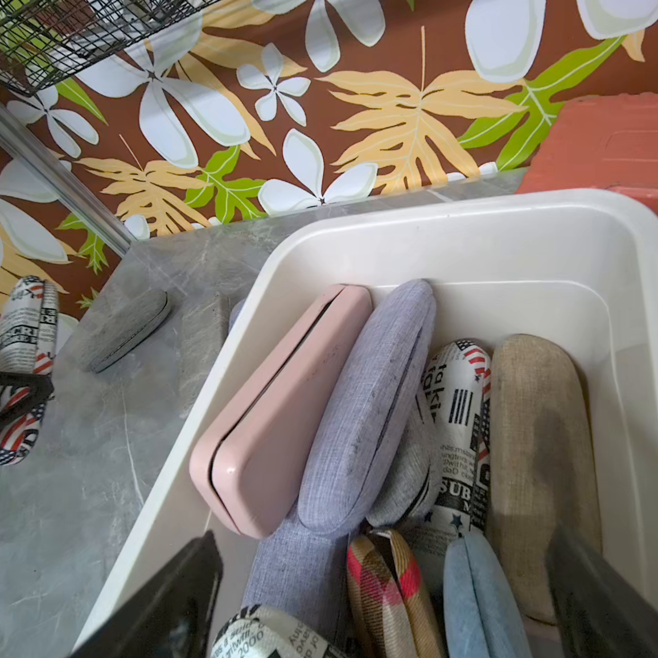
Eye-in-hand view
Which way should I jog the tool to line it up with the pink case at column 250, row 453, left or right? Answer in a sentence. Compared with the jaws, the pink case at column 250, row 453 is off to the left.
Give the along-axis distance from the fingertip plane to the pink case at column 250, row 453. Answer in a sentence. In the pointing direction, the distance still to close between the jaws and the pink case at column 250, row 453 is 3.1in.
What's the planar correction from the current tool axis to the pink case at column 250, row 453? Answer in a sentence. Aligning the claw with the pink case at column 250, row 453 in the gripper's own frame takes 2.3in to the left and 1.6in down.
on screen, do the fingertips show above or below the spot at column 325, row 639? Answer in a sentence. In the 2D image, the fingertips are above the spot at column 325, row 639.
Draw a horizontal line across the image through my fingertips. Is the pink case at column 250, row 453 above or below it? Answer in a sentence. In the image, the pink case at column 250, row 453 is above the fingertips.
